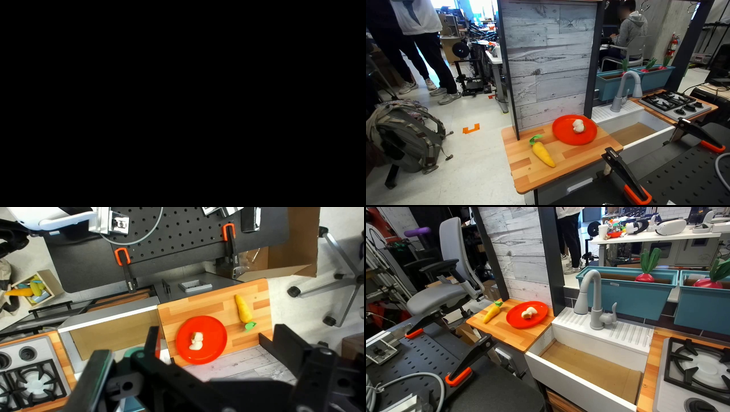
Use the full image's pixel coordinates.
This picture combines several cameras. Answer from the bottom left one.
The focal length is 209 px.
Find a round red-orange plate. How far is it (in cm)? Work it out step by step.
Position in the image: (213, 329)
Edge pixels: (175, 339), (226, 339)
Span in pixels = 226 − 175 = 51 px
Real span ≈ 18.1 cm
Depth = focal length × real span ÷ span in pixels = 209 × 18.1 ÷ 51 = 74.2 cm
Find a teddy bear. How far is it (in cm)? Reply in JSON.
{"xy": [196, 340], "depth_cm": 72.4}
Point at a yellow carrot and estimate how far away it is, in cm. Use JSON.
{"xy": [243, 309], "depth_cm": 70.4}
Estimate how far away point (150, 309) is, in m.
0.717
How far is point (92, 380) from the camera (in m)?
0.087
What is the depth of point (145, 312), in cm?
77.7
